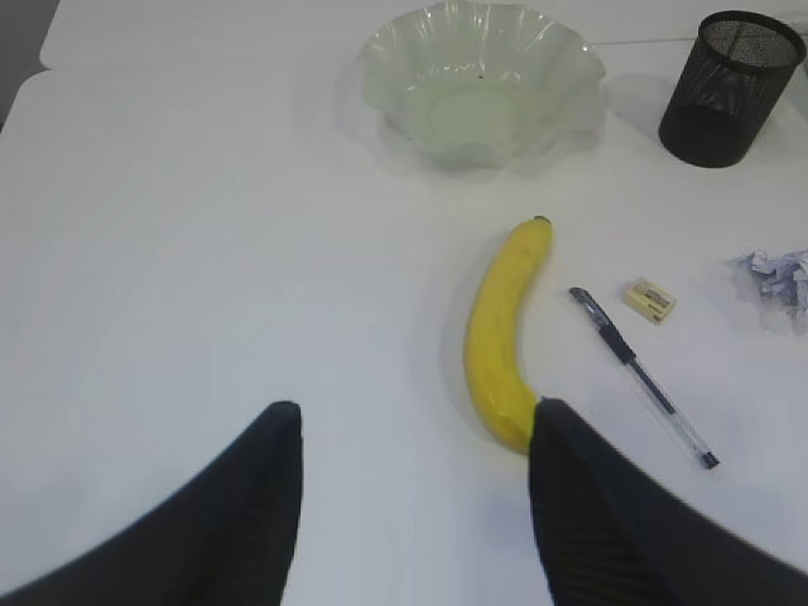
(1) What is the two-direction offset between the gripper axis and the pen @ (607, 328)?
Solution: right: 14.1 cm, then down: 11.7 cm
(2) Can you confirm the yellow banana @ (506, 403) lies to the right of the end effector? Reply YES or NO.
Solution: YES
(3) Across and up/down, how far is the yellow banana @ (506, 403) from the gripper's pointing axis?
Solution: right: 6.0 cm, then down: 13.4 cm
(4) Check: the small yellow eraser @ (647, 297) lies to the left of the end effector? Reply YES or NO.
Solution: NO
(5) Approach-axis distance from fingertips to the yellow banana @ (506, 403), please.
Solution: 23.1 cm
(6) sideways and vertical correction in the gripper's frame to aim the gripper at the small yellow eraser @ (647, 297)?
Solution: right: 17.3 cm, then down: 10.1 cm
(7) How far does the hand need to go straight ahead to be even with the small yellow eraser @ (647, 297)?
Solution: 32.3 cm
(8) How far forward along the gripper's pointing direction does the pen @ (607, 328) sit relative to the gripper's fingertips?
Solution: 30.3 cm
